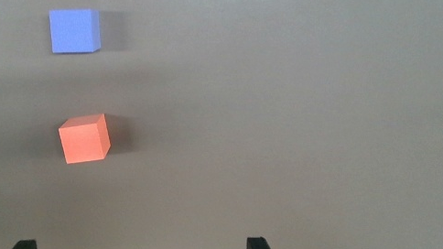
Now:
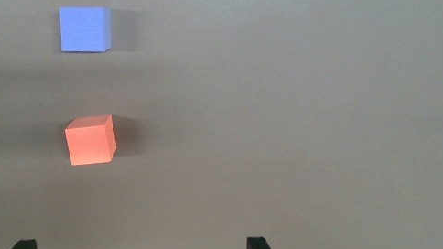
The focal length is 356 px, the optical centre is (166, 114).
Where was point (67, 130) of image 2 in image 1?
[60, 129]
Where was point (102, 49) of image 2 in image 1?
[92, 50]
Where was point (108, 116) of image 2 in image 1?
[101, 115]
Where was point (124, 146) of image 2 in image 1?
[118, 144]
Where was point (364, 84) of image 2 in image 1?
[350, 76]
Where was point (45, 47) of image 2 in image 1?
[37, 49]
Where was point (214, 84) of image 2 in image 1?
[203, 81]
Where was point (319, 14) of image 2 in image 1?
[303, 8]
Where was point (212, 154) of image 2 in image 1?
[204, 149]
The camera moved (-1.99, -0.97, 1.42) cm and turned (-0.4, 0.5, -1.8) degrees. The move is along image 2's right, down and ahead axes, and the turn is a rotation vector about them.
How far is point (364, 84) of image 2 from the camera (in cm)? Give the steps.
Same point in image 1: (350, 76)
Lens distortion: small
Without the rotation = (350, 76) rotated by (0.4, -0.5, 1.8) degrees = (347, 79)
Disparity in x = 347 - 364 = -17 px
Pixels from centre = 347 - 166 = 181 px
Depth = (focal length * move right - pixels from centre * move ahead) / disparity = (356 * (-1.99) - 181 * 1.42) / (-17) = (-708.44 - 257.02) / (-17) = -965.46 / (-17) = 56.8 cm
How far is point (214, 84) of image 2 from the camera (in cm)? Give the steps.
Same point in image 1: (203, 81)
Lens distortion: small
Without the rotation = (203, 81) rotated by (0.4, -0.5, 1.8) degrees = (201, 80)
Disparity in x = 201 - 214 = -13 px
Pixels from centre = 201 - 166 = 35 px
Depth = (focal length * move right - pixels from centre * move ahead) / disparity = (356 * (-1.99) - 35 * 1.42) / (-13) = (-708.44 - 49.7) / (-13) = -758.14 / (-13) = 58.3 cm
